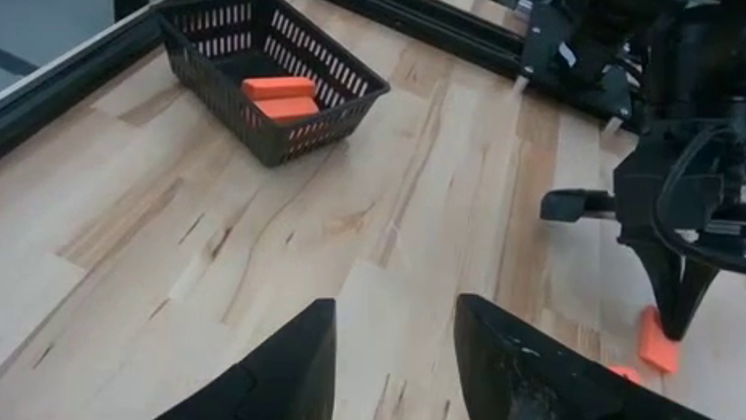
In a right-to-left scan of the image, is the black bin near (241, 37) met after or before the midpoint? after
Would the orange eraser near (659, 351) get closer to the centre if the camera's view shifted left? no
